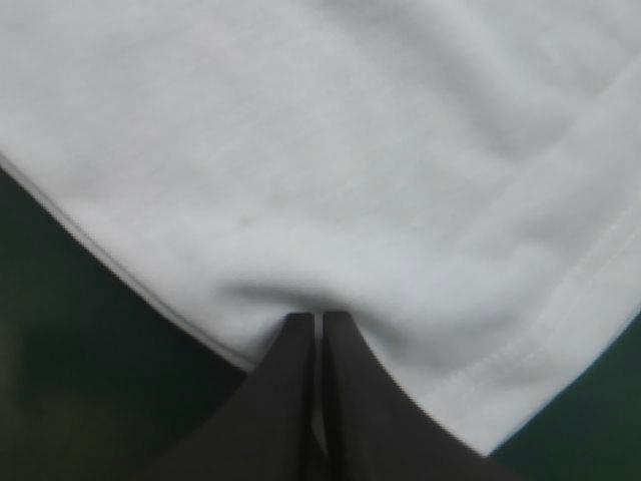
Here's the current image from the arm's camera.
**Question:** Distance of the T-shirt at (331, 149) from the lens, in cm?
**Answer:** 11.6

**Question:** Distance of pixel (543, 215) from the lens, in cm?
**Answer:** 13.2

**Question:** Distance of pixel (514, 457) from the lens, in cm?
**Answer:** 13.6

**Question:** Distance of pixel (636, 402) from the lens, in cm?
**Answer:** 14.4

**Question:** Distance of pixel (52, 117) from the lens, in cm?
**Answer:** 10.1

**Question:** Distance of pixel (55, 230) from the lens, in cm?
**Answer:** 10.7

